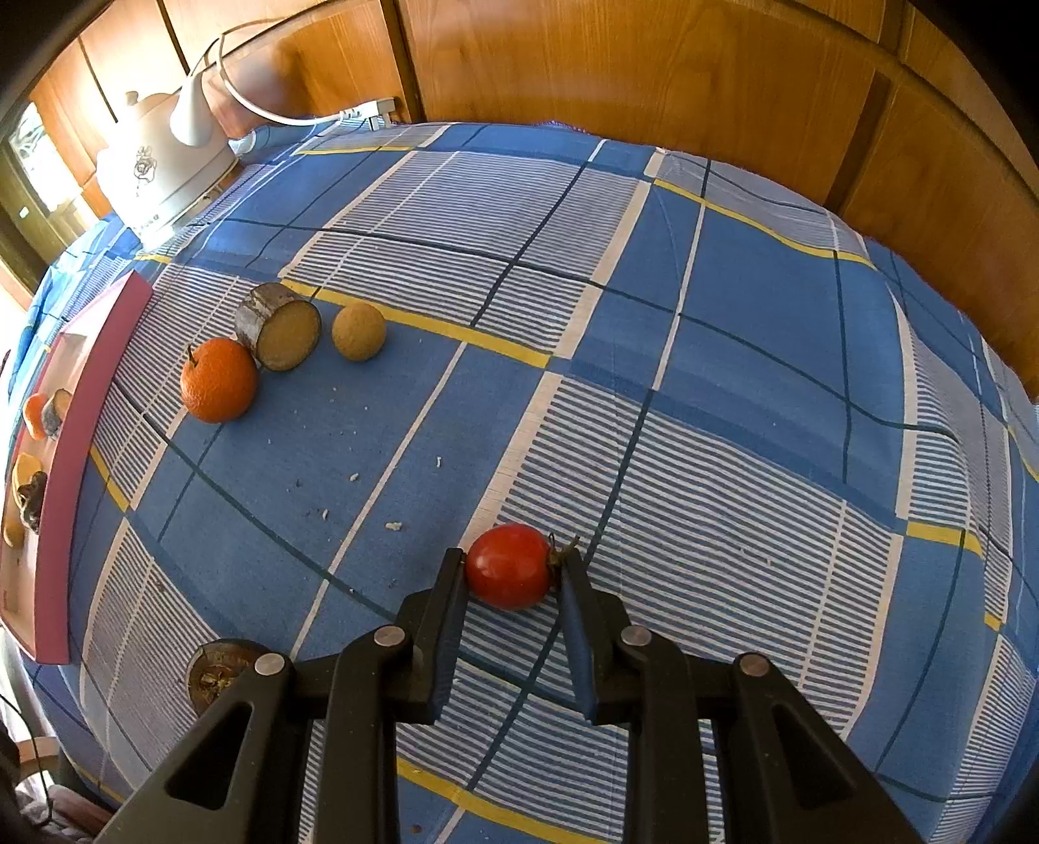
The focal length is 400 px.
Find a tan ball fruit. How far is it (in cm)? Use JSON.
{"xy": [359, 332], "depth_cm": 15.0}
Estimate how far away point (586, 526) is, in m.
0.128
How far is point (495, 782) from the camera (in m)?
0.096
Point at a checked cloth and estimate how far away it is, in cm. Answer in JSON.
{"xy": [715, 390], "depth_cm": 14.2}
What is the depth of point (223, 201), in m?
0.258
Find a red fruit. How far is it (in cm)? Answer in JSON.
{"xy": [508, 565], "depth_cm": 10.6}
